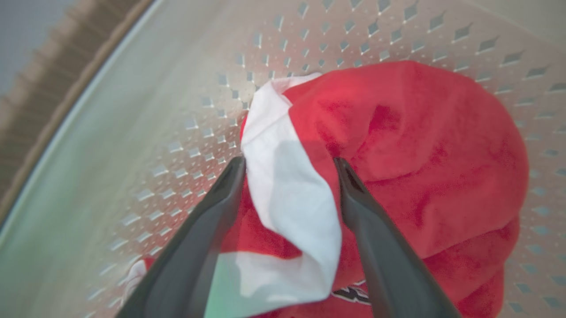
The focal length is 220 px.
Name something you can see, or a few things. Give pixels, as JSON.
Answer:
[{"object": "clothing", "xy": [411, 132]}, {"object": "basket", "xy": [177, 79]}]

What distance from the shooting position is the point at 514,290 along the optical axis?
0.13 m

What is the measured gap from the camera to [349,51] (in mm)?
125

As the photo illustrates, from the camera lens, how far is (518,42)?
0.09 m

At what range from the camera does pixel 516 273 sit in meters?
0.13
